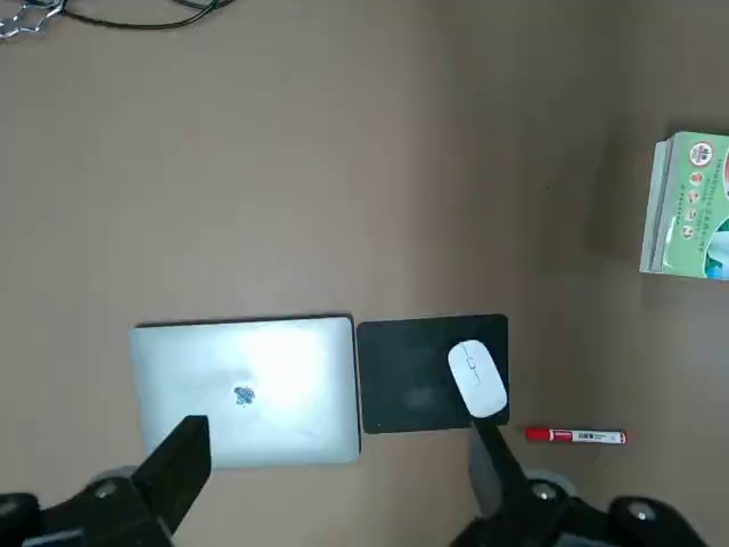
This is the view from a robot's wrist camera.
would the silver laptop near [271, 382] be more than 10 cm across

Yes

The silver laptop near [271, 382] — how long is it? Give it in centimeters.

Approximately 30.3 cm

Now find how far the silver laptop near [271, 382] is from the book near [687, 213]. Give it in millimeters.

Approximately 581 mm

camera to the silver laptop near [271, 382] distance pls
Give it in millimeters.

Approximately 610 mm

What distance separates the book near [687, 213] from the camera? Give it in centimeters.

Approximately 54.7 cm

